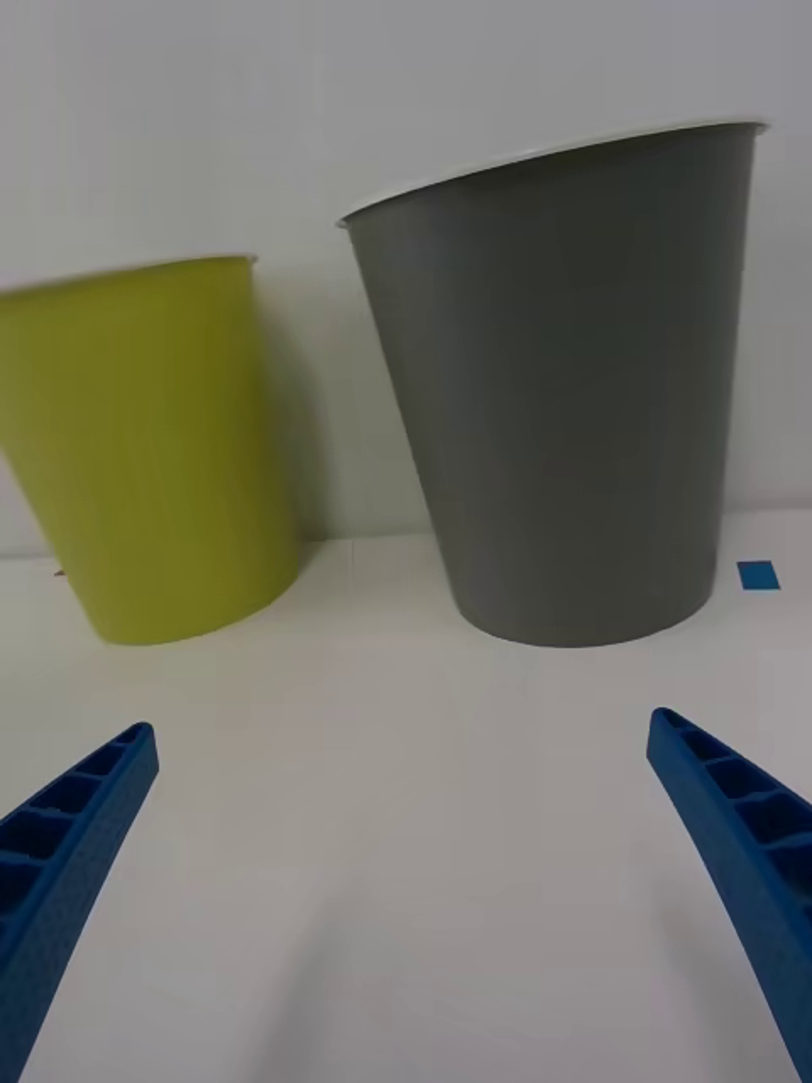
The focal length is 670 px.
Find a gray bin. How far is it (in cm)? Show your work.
Position in the image: (562, 378)
Opposite edges: (548, 156), (659, 630)
Span in pixels = √((659 − 548)² + (630 − 156)²) = 487 px
Actual span ≈ 23.0 cm
Depth = focal length × actual span ÷ span in pixels = 670 × 23.0 ÷ 487 = 31.6 cm
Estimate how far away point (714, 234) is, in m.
0.28
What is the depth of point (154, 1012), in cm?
20.3
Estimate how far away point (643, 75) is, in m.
0.39
